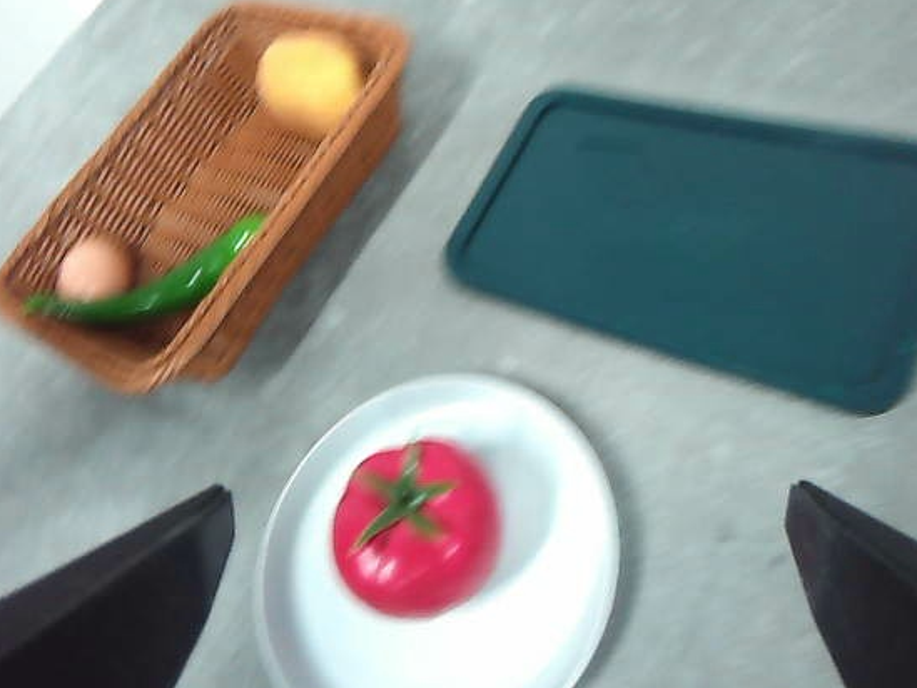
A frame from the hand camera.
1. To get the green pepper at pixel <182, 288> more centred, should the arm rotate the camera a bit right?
No
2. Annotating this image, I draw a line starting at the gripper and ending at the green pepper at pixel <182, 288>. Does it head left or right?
Left
